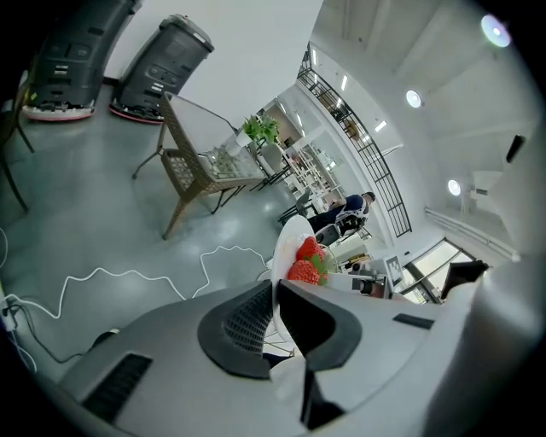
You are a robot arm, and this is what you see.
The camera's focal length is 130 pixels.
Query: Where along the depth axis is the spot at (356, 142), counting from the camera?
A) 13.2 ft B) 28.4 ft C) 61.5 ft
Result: A)
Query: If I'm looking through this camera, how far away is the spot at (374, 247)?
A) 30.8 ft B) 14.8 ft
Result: B)
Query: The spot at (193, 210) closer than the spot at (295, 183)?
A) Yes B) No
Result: A)
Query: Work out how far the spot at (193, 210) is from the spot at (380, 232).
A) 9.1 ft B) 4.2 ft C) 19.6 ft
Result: C)
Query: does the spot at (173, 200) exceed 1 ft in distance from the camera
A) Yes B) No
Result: A)
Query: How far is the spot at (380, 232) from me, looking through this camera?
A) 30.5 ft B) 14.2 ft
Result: B)
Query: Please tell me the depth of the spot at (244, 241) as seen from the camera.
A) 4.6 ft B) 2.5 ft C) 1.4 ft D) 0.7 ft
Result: A)
